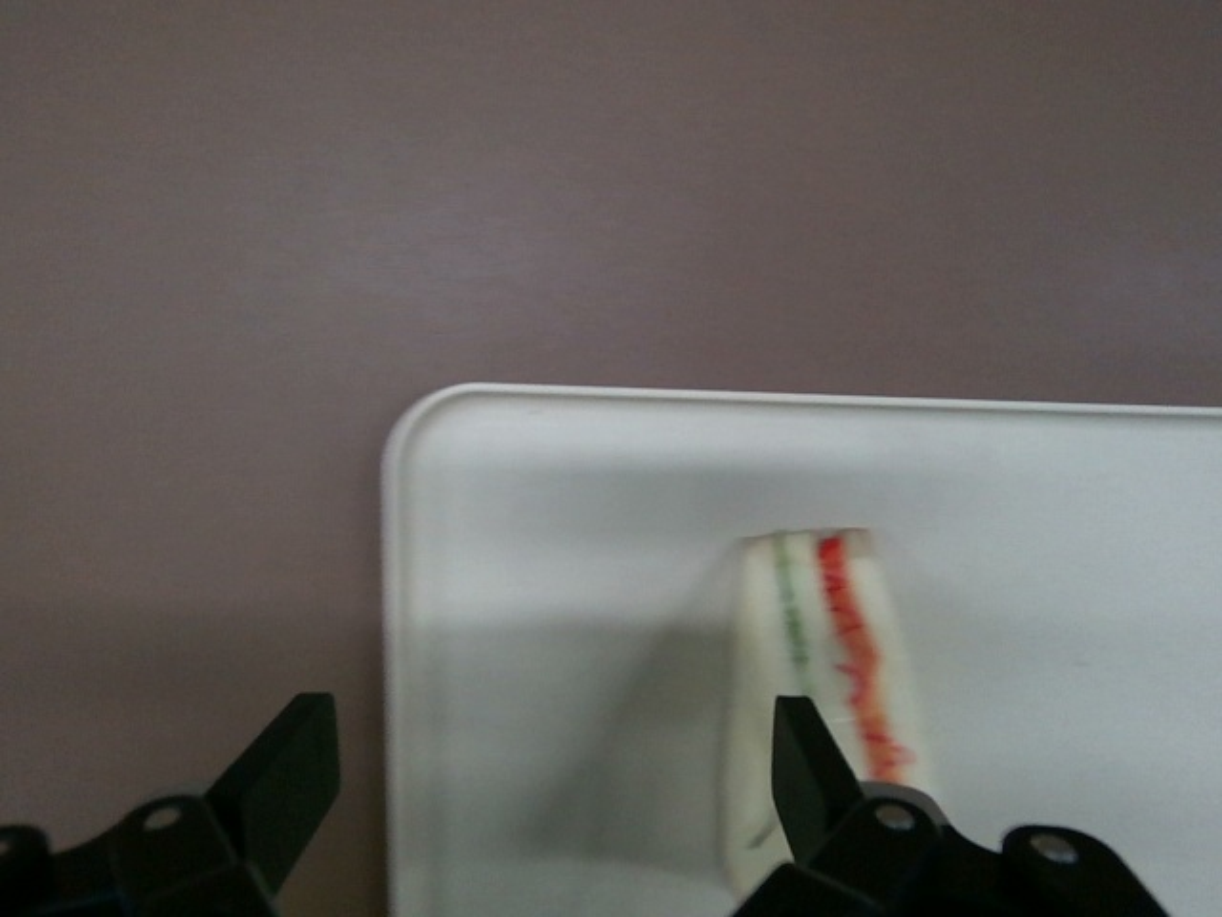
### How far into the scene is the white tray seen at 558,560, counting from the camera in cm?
~28.9 cm

